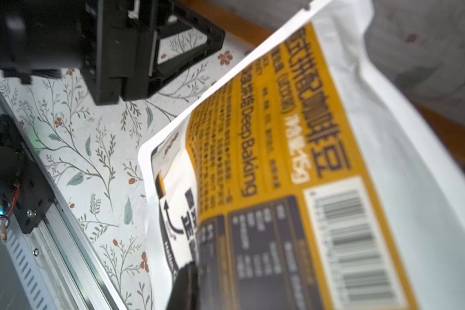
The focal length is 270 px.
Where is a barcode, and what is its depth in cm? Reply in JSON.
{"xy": [356, 258], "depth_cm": 5.6}
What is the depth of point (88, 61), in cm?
16.6
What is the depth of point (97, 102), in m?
0.171
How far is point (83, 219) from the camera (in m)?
0.360
